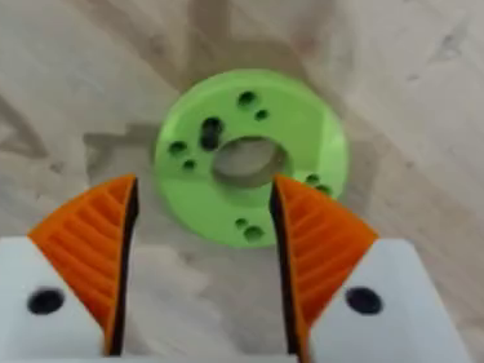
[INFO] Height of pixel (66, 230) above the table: 10.6 cm.
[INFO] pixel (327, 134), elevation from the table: 1.9 cm.
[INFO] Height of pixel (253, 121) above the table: 2.0 cm.
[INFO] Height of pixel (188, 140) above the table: 1.8 cm.
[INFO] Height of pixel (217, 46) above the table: 0.0 cm.
